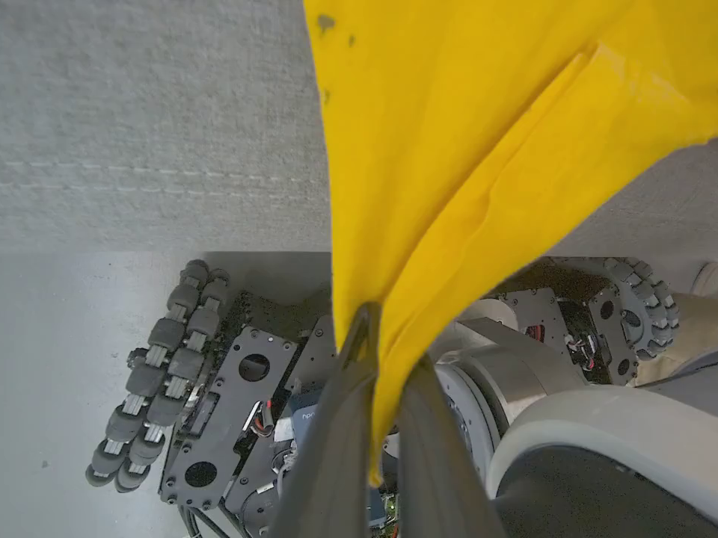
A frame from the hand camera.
Of the point at (x=525, y=298) and the point at (x=523, y=363), the one farther from the camera is the point at (x=525, y=298).
Straight-line distance, the point at (x=638, y=339) to the point at (x=523, y=363): 0.32 m.
The range from the camera to the point at (x=565, y=325) is 0.52 m.
Measured from the camera, the point at (x=583, y=298) is 0.49 m away.
The estimated depth of the point at (x=627, y=276) from the camera is 0.48 m.
The photo places the point at (x=638, y=339) at a depth of 0.51 m.
The real-world distance between the point at (x=565, y=325) and the point at (x=525, y=298) is approximately 0.09 m.
